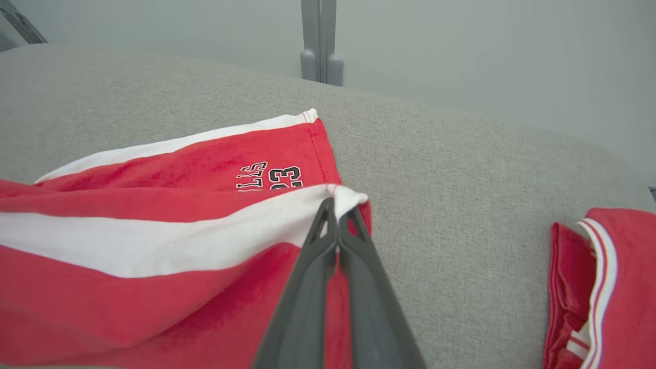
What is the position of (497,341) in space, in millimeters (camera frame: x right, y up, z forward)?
(136, -127, 197)

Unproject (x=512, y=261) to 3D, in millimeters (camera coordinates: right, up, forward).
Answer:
(172, -72, 230)

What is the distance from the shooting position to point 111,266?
0.184 meters

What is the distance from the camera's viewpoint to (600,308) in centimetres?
17.9

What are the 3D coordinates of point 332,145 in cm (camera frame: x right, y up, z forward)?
(0.6, 4.3, 29.1)

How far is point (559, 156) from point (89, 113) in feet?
1.938

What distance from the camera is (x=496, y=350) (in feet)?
0.636

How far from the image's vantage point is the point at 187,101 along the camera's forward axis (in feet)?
1.054

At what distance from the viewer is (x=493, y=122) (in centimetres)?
34.4

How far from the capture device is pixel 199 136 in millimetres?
281

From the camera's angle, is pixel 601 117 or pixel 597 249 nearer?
pixel 597 249

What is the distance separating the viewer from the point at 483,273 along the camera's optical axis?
0.222 meters

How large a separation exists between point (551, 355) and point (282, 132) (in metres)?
0.314

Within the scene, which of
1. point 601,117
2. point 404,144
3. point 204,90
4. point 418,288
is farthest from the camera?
point 601,117

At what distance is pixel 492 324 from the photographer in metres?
0.203

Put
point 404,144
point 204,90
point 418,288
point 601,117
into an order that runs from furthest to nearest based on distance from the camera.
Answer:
point 601,117
point 204,90
point 404,144
point 418,288

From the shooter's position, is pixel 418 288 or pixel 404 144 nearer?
pixel 418 288

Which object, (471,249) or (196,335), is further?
(471,249)

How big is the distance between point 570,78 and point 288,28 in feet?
1.975

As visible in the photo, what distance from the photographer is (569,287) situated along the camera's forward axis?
20.4 centimetres

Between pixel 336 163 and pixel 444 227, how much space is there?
4.94 inches

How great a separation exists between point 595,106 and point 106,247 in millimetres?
841

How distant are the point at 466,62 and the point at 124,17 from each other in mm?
890
